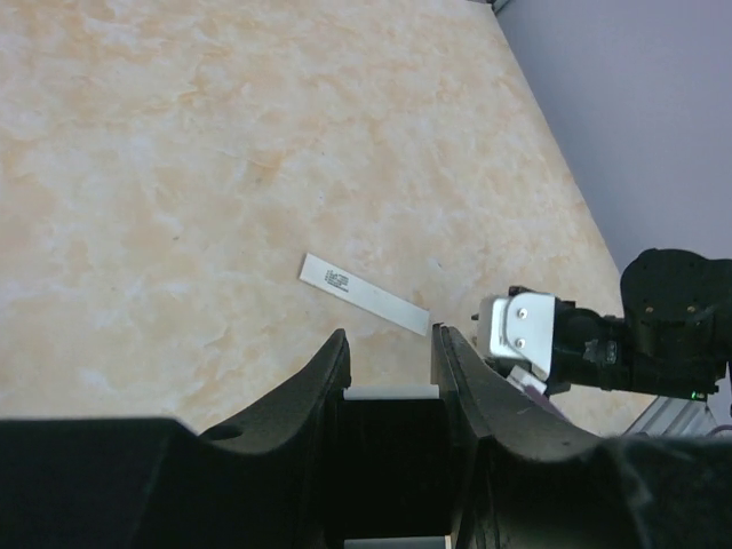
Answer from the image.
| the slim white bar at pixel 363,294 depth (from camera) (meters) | 0.498 |
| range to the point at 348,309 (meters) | 0.484 |
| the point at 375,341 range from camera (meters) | 0.488 |
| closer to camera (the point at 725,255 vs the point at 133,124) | point at 133,124 |
